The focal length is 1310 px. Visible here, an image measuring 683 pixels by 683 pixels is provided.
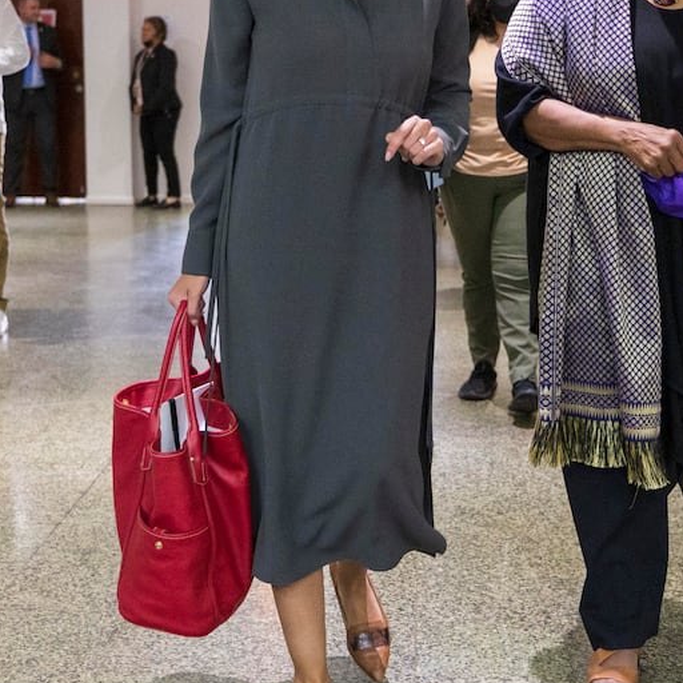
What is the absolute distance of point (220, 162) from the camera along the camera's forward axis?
2135 mm

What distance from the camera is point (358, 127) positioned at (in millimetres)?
2068

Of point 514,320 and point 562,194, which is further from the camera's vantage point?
point 514,320

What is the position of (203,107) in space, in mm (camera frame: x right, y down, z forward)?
(-232, -393, 2202)

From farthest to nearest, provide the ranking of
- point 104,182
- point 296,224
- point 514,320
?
point 104,182 > point 514,320 > point 296,224

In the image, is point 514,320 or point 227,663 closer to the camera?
point 227,663

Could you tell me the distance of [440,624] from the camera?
2.77 metres

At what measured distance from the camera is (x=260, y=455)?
7.07 ft

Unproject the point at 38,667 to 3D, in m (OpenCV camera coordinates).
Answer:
(-0.58, 0.63, 2.54)

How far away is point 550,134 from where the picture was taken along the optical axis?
236cm

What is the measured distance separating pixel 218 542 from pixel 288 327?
0.36 meters

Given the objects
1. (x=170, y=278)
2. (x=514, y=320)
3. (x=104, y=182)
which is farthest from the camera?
(x=104, y=182)

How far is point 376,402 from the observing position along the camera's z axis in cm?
212

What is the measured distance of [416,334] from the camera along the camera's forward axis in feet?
7.14

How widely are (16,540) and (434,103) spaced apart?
66.7 inches

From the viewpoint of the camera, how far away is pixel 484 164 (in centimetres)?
459

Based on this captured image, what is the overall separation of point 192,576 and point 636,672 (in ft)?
3.01

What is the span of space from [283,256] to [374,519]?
45cm

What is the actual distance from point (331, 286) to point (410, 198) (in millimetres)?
202

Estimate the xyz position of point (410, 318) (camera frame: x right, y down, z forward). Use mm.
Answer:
(113, -38, 2149)

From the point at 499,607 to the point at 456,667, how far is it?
0.33 metres

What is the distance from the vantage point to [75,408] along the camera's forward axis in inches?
187

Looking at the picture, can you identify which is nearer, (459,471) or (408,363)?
(408,363)
